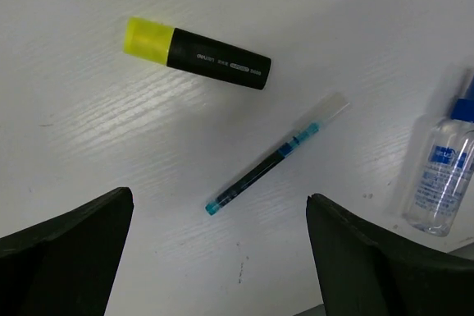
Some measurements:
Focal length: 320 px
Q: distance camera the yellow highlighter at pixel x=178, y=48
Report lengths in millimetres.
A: It's 223mm away.
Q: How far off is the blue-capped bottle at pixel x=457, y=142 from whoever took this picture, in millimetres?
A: It's roughly 246mm from the lens.
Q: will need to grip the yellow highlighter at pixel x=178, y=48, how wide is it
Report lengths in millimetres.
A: I'd put it at 25mm.
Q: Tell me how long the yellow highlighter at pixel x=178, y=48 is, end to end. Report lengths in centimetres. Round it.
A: It measures roughly 10cm.
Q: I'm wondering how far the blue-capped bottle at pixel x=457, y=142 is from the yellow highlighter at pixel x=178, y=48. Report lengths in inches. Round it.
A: Best guess: 9in.
